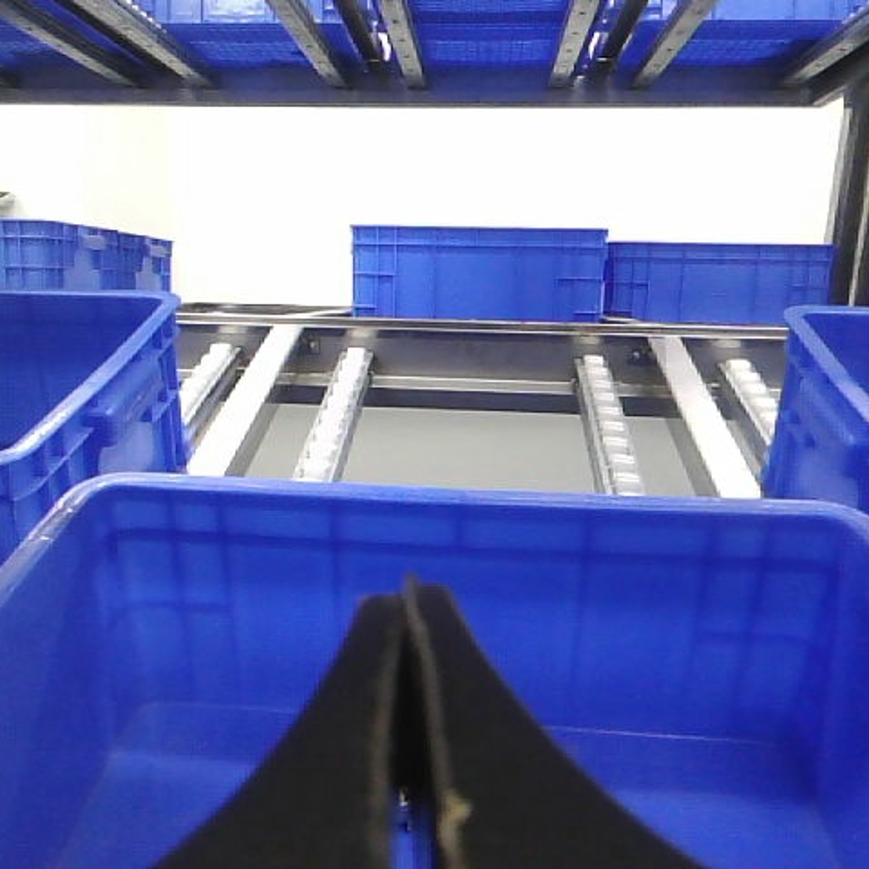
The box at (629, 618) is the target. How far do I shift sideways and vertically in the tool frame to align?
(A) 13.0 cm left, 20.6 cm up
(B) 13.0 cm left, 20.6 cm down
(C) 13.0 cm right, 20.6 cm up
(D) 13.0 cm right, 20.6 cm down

(D)

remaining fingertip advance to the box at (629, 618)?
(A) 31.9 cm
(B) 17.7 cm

(A)

